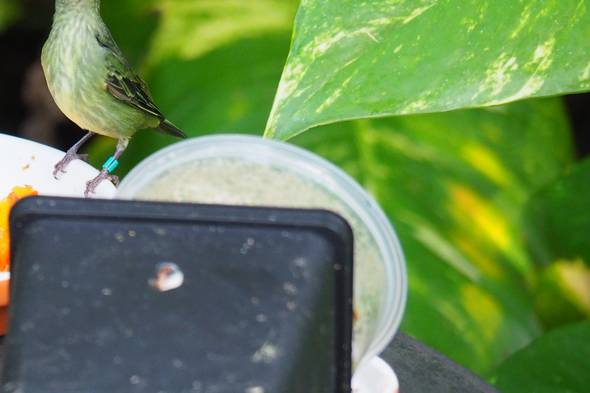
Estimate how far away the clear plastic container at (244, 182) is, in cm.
231.5
